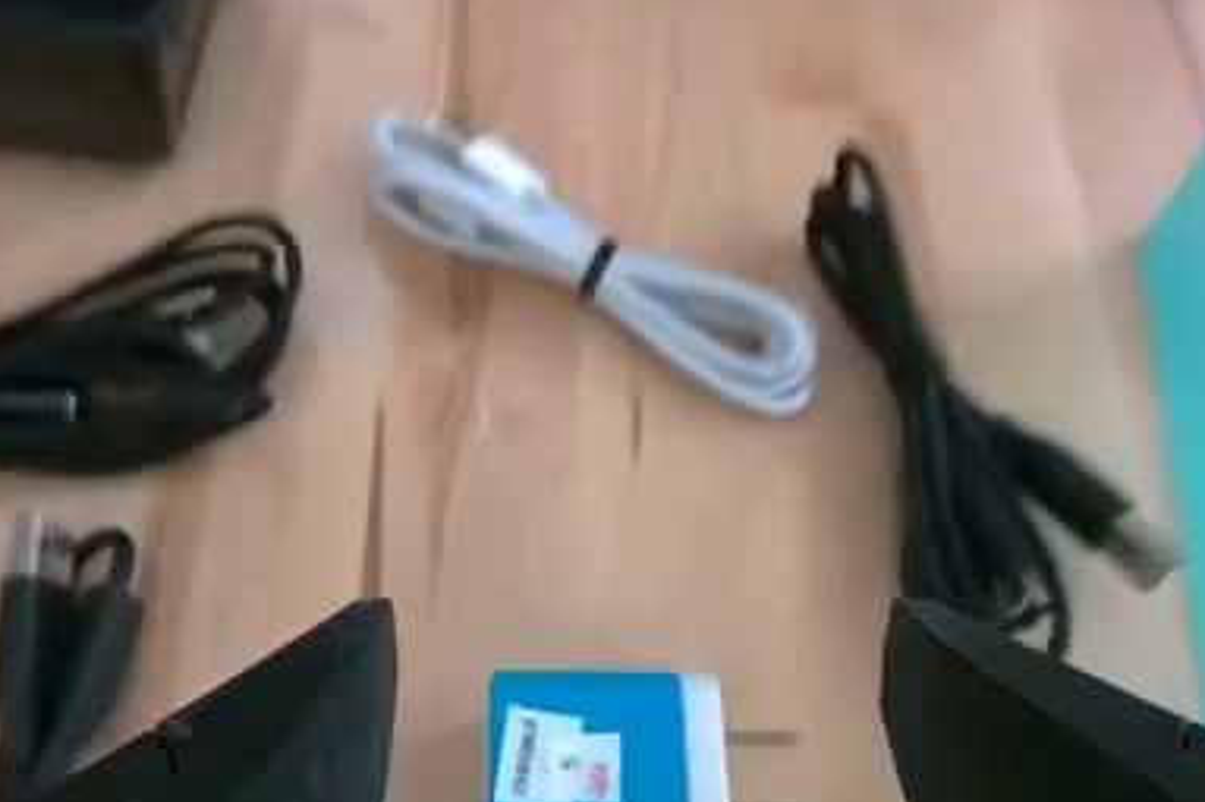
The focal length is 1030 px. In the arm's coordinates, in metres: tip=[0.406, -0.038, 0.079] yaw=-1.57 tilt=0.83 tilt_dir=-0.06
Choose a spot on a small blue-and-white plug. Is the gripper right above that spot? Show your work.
Small blue-and-white plug: at (608, 768)
Where the gripper would land: (605, 766)
Gap right in the picture ≈ 0.000 m
Gap up in the picture ≈ 0.000 m
Picture right, in the arm's axes = (cos(yaw), sin(yaw)) = (cos(-1.57), sin(-1.57)) = (0.001, -1.000)
Picture up, in the arm's axes = (-sin(yaw), cos(yaw)) = (1.000, 0.001)
Move = gap right * picture right + gap up * picture up = 0.000 * (0.001, -1.000) + 0.000 * (1.000, 0.001) = (0.000, 0.000) m
New position = tip + move = (0.406, -0.038) + (0.000, 0.000) = (0.406, -0.038) m
Distance to move = sqrt(0.000^2 + 0.000^2) = 0.000 m
Lined up (within 0.02 m)? 0.000 < 0.02, so yes
